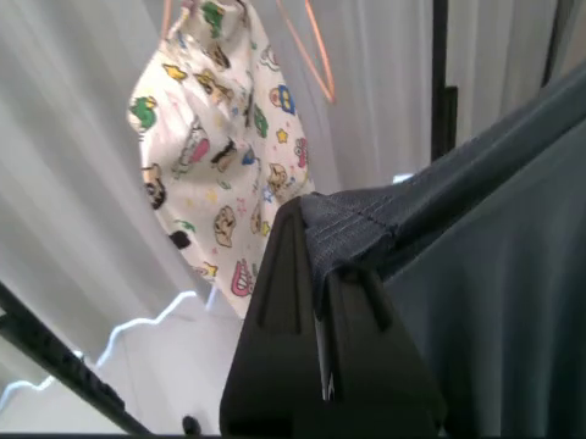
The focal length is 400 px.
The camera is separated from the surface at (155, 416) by 1107 mm.
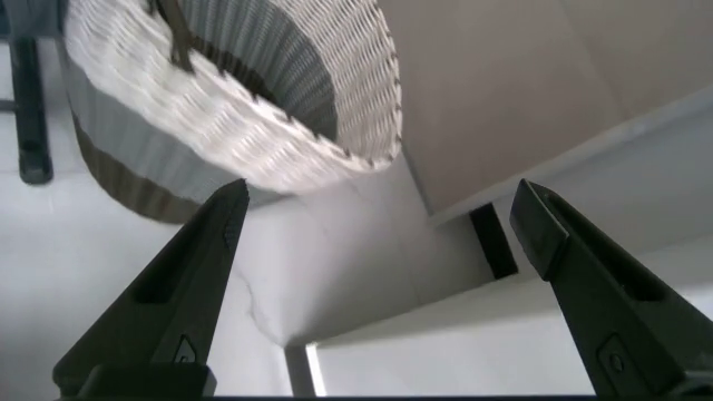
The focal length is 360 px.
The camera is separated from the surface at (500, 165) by 931 mm.
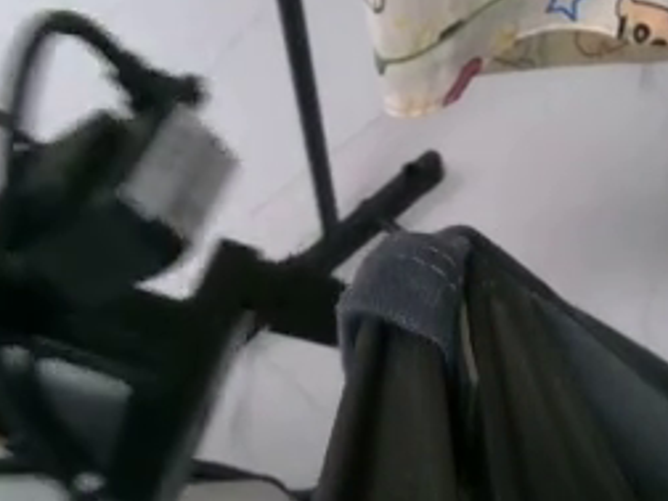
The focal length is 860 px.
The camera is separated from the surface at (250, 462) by 1016 mm.
